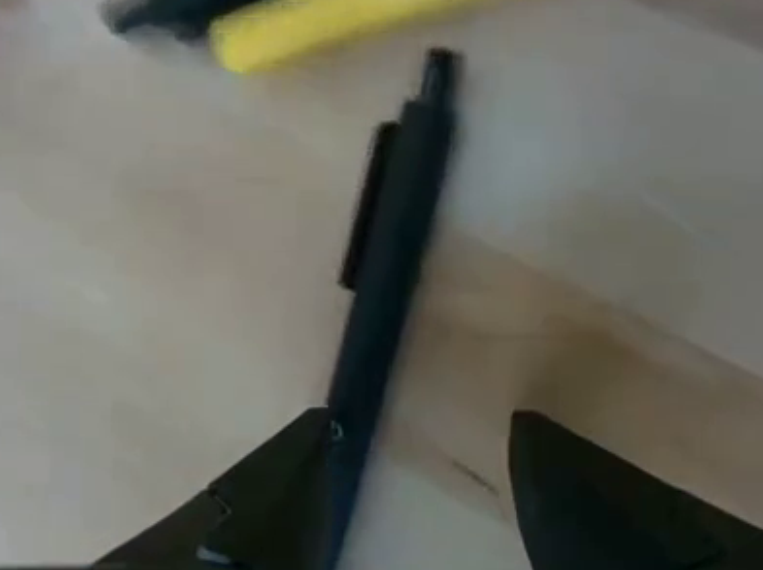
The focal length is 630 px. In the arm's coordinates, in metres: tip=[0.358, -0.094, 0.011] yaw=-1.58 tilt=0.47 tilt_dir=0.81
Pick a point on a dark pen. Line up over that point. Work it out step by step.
Dark pen: pixel (389, 245)
Going straight down, the gripper lands at: (425, 434)
Error right in the picture: about -0.004 m
Error up in the picture: about 0.033 m
Picture right, in the arm's axes = (cos(yaw), sin(yaw)) = (cos(-1.58), sin(-1.58)) = (-0.009, -1.000)
Picture up, in the arm's axes = (-sin(yaw), cos(yaw)) = (1.000, -0.009)
Move = error right * picture right + error up * picture up = -0.004 * (-0.009, -1.000) + 0.033 * (1.000, -0.009) = (0.033, 0.004) m
Target = tip + move = (0.358, -0.094) + (0.033, 0.004) = (0.391, -0.090) m
Distance to move = sqrt(0.033^2 + 0.004^2) = 0.033 m
Lined up before the move (within 0.02 m)? 0.033 >= 0.02, so no
